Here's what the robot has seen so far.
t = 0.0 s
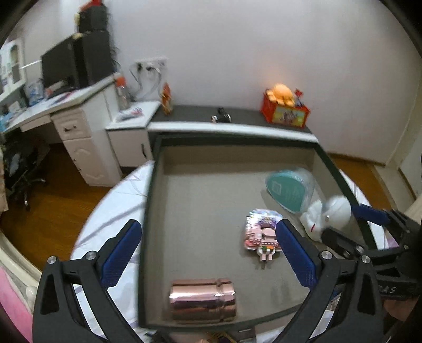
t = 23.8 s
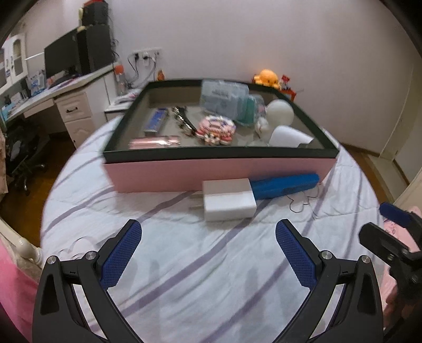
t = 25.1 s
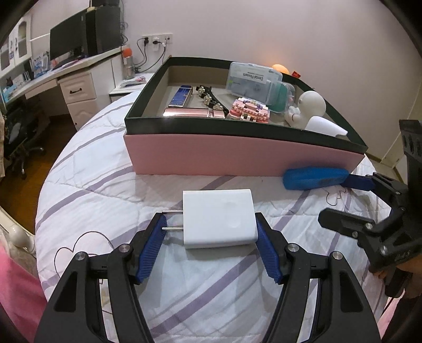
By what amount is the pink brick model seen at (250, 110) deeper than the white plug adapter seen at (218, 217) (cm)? 8.4
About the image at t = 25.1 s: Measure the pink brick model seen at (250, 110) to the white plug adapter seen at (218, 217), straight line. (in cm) 14.4
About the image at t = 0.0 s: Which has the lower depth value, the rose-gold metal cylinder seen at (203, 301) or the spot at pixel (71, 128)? rose-gold metal cylinder seen at (203, 301)
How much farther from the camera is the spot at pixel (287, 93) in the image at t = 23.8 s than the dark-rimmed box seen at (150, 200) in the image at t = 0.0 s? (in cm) 84.7
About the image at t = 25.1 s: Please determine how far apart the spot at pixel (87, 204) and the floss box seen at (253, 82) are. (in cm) 26.2
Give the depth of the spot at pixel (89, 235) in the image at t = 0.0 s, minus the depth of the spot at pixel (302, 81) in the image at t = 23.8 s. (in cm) -94.5
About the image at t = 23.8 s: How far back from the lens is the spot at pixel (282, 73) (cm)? 108.5
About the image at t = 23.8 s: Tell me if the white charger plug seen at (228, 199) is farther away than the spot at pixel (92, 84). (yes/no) no
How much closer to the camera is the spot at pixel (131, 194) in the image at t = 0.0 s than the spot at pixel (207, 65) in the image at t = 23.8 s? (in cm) 85.2
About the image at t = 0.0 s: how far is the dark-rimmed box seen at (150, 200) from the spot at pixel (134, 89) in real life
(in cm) 123.8
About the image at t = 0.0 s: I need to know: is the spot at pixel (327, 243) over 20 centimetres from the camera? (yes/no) no
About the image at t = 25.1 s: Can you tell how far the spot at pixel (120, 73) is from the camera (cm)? 93.4
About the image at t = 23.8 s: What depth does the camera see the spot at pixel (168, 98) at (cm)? 31.2
